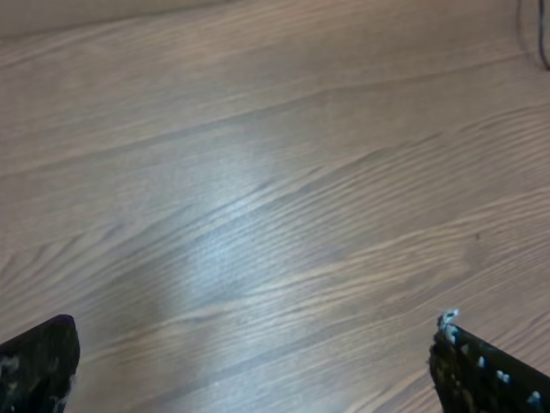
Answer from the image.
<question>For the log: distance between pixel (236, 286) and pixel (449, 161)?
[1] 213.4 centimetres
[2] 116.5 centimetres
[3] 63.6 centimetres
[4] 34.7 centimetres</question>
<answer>4</answer>
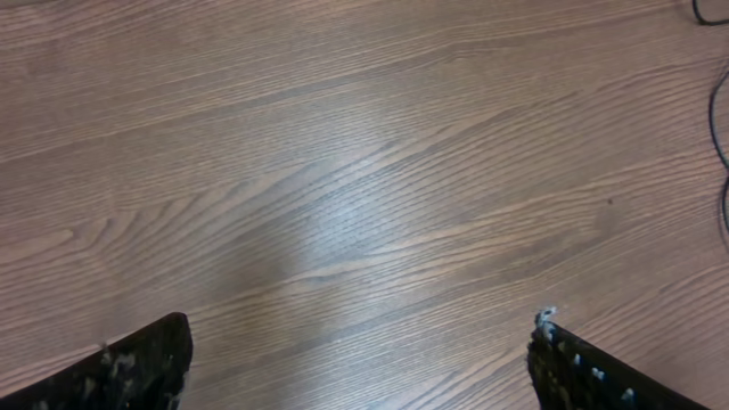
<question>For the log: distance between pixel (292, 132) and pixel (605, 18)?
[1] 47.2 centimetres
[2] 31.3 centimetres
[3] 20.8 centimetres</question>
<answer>1</answer>
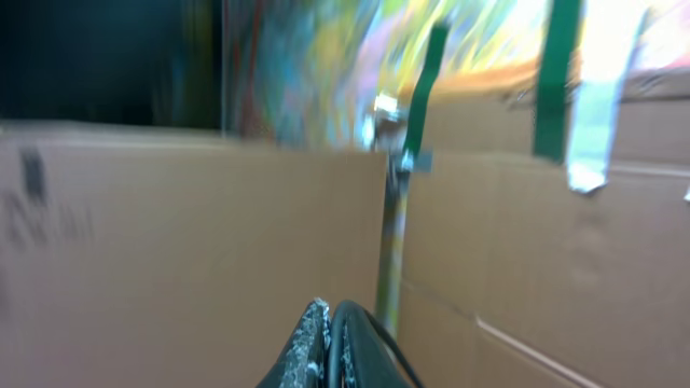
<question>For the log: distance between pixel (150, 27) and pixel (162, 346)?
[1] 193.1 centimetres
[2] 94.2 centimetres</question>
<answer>1</answer>
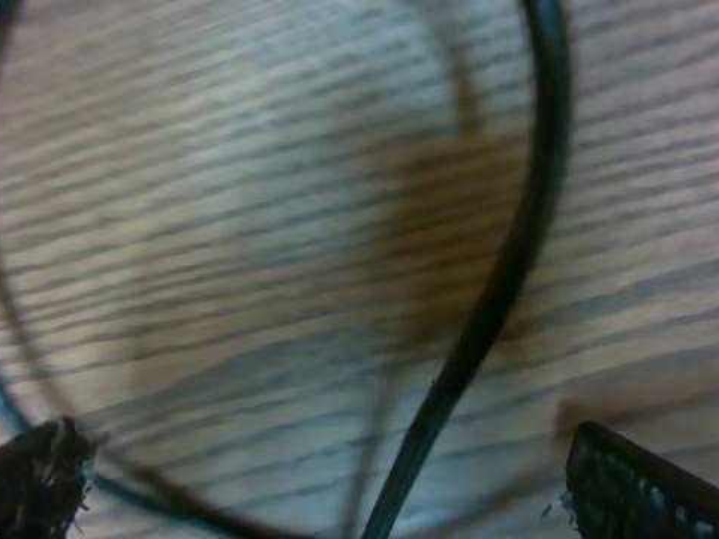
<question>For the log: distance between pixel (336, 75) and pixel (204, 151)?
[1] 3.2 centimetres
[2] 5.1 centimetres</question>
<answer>1</answer>
